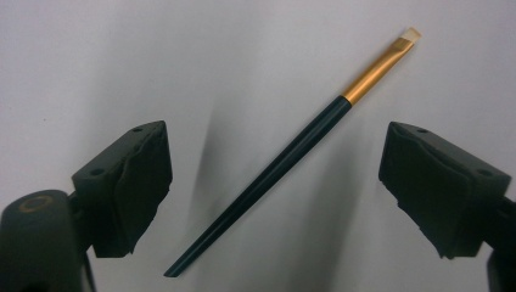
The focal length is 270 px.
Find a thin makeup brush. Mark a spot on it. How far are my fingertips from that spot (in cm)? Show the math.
Where the fingertips would meet: pixel (281, 150), depth ≈ 11.2 cm
Thin makeup brush: pixel (276, 170), depth ≈ 11.7 cm
Ahead = object depth - fingertip depth = 11.7 - 11.2 = 0.5 cm
Right of the fingertips ≈ -0.2 cm
Down from the fingertips ≈ 0.9 cm
Distance = sqrt(ahead^2 + right^2 + down^2) = sqrt(0.5^2 + (-0.2)^2 + 0.9^2) = 1.0 cm
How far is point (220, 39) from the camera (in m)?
0.120
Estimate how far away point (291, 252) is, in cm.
12.3
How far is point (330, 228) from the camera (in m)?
0.122
